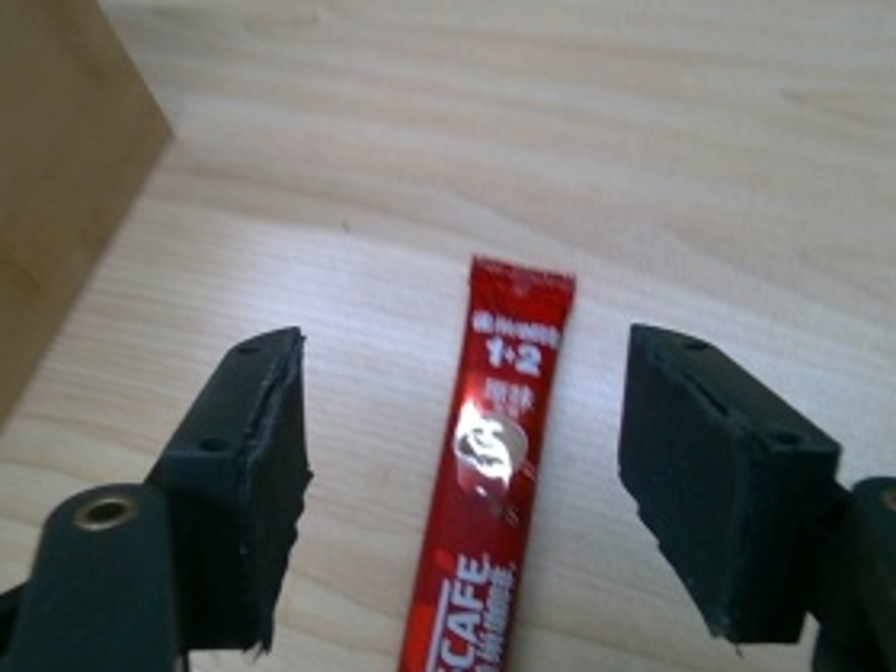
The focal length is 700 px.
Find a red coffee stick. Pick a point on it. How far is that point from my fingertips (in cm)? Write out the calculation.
Where the fingertips would meet: pixel (460, 370), depth ≈ 11.2 cm
Red coffee stick: pixel (481, 539), depth ≈ 14.4 cm
Forward = object depth − fingertip depth = 14.4 − 11.2 = 3.2 cm
Right of the fingertips ≈ 0.7 cm
Down from the fingertips ≈ 3.7 cm
Straight-line distance = √(forward² + right² + down²) = √(3.2² + 0.7² + 3.7²) = 4.9 cm
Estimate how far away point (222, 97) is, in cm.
23.3
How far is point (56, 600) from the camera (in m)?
0.056
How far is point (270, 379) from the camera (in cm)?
8.7
